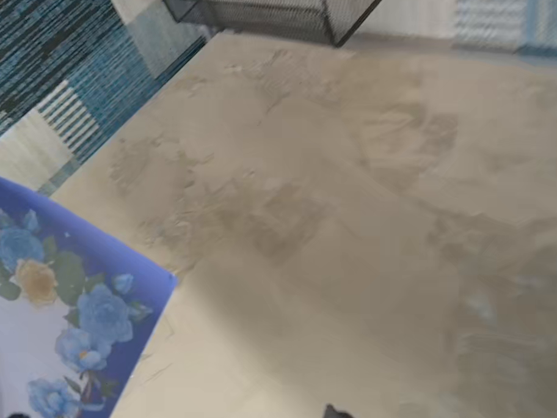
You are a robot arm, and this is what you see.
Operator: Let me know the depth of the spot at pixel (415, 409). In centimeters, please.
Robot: 31.2 centimeters
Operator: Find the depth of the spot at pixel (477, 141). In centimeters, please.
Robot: 43.7 centimeters
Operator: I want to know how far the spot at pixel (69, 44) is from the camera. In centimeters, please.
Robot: 62.8 centimeters
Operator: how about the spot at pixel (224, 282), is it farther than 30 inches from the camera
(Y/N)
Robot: N
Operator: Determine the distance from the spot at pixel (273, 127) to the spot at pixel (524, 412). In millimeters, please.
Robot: 359 millimeters
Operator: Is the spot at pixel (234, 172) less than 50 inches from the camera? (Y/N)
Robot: Y
